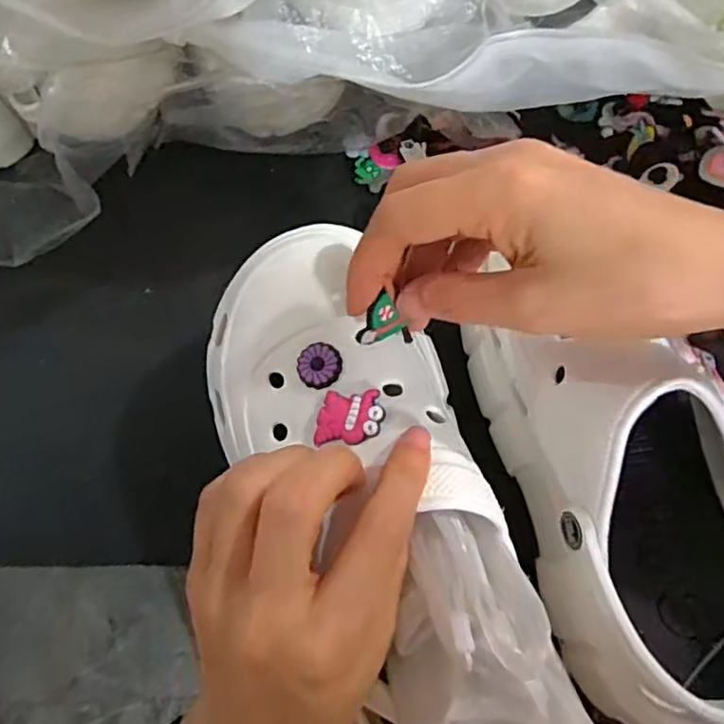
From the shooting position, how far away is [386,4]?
0.937 feet

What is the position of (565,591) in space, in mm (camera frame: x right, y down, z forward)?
(89, 99, 282)

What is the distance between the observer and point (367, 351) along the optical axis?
10.55 inches

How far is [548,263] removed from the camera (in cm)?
20.1

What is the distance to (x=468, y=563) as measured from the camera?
0.784 feet

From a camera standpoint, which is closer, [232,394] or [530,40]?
[232,394]

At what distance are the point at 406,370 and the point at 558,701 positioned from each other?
0.134 m

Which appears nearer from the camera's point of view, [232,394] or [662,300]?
[662,300]

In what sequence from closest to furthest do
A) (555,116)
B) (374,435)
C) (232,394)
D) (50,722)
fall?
1. (374,435)
2. (232,394)
3. (555,116)
4. (50,722)

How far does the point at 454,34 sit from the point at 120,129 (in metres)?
0.207

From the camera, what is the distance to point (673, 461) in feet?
0.985

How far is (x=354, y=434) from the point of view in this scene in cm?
25.5

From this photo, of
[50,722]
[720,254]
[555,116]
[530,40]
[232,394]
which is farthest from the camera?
[50,722]

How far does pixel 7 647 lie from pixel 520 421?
1.140 meters

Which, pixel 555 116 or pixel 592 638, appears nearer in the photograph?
pixel 592 638

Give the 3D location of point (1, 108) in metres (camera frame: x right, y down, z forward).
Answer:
(-0.237, -0.167, 0.394)

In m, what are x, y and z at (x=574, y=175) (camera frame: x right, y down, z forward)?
(0.069, -0.062, 0.201)

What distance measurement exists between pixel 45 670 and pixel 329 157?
94.9 centimetres

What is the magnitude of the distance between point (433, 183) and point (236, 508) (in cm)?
12.9

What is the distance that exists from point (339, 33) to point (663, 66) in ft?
0.568

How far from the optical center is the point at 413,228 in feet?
0.718

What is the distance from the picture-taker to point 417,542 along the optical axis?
252 mm

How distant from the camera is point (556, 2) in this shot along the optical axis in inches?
12.25
